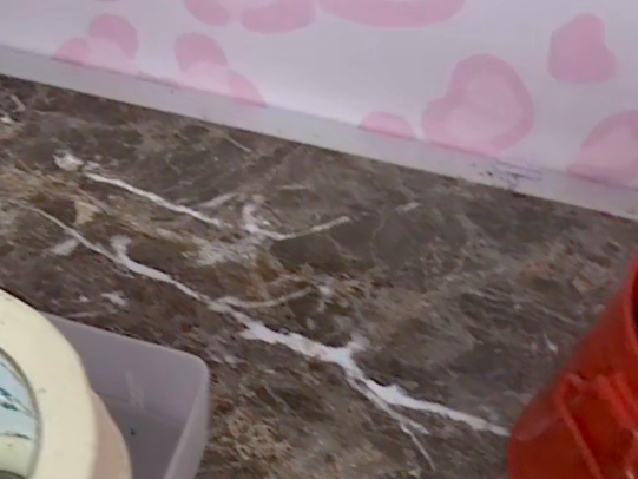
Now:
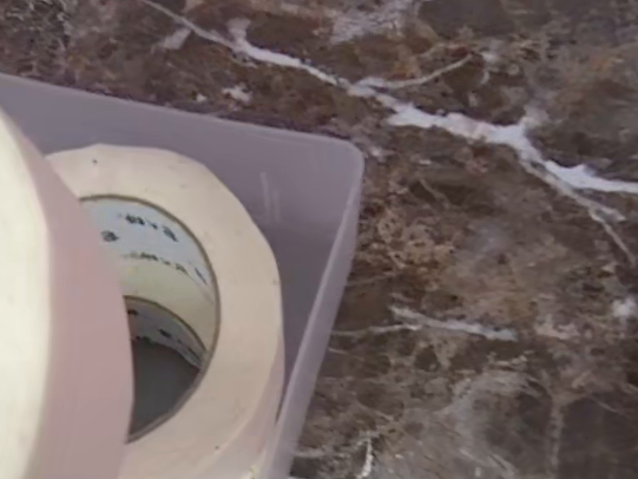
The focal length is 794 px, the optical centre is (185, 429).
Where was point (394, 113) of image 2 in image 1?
[246, 328]
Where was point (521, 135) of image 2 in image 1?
[348, 356]
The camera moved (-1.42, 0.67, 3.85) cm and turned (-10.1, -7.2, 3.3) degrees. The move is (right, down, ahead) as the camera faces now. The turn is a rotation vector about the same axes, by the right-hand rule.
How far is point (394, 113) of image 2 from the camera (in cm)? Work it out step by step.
In image 1: (246, 328)
Lens distortion: small, but non-square pixels can throw off triangulation
Depth by eye ≈ 34.0 cm
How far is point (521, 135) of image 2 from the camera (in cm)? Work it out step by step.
In image 1: (348, 356)
Lens distortion: small, but non-square pixels can throw off triangulation
Depth by eye ≈ 32.8 cm
